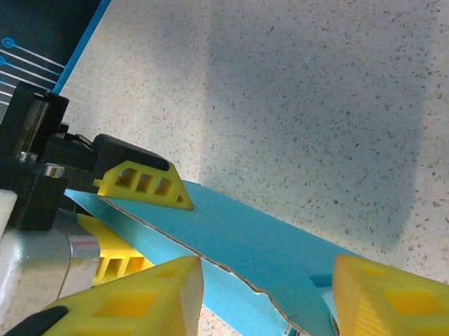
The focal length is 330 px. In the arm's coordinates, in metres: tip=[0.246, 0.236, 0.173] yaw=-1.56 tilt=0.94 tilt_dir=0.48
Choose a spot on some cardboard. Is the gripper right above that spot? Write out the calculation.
Cardboard: pixel (267, 268)
Going straight down, the gripper lands at: (391, 267)
Gap right in the image ≈ -0.018 m
Gap up in the image ≈ 0.001 m
Image right, in the arm's axes = (cos(yaw), sin(yaw)) = (cos(-1.56), sin(-1.56)) = (0.011, -1.000)
Image up, in the arm's axes = (-sin(yaw), cos(yaw)) = (1.000, 0.011)
Move = gap right × image right + gap up × image up = -0.018 × (0.011, -1.000) + 0.001 × (1.000, 0.011) = (0.001, 0.018) m
Goal = tip + move = (0.246, 0.236) + (0.001, 0.018) = (0.247, 0.254) m
Length of the move = √(0.001² + 0.018²) = 0.018 m
Lined up (within 0.02 m)? 0.018 < 0.02, so yes
